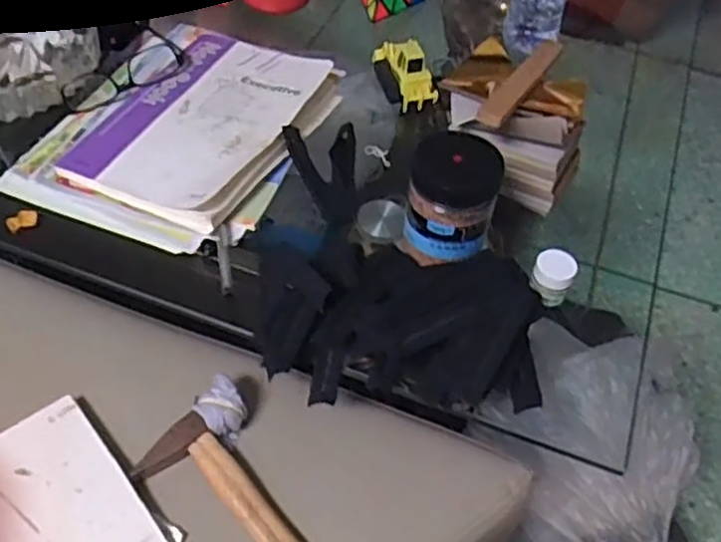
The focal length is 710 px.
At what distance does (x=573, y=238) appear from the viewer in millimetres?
1355

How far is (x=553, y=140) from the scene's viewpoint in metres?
0.66

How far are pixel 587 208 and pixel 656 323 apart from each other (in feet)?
0.88

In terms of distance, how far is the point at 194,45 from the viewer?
0.81 m

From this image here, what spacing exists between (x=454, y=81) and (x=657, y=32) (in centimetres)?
131.1

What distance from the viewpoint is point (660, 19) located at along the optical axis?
1.81 meters

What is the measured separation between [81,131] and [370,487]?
1.489 ft

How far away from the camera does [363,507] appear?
1.848ft

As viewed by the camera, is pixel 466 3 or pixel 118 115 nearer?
pixel 118 115

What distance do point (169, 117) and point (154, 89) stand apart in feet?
0.18

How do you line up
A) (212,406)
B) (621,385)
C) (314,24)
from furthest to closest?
(314,24) → (621,385) → (212,406)

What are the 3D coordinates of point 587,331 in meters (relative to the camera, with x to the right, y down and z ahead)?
(0.321, 0.085, 1.008)

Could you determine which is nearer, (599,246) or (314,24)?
(314,24)

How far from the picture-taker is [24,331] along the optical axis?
0.66m

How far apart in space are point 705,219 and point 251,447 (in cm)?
117.8

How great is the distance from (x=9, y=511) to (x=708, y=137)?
1663 mm

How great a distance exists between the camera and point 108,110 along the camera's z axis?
2.431ft

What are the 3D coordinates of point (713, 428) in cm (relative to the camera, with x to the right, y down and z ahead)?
(54.2, 24.2, 109.2)

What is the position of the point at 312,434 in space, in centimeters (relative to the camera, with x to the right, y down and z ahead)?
(-4.0, 13.4, 58.3)

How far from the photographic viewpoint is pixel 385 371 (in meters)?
0.55

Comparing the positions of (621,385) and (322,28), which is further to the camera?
(322,28)

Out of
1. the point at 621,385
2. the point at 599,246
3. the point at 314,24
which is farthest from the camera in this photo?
the point at 599,246

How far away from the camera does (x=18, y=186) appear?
2.212 feet
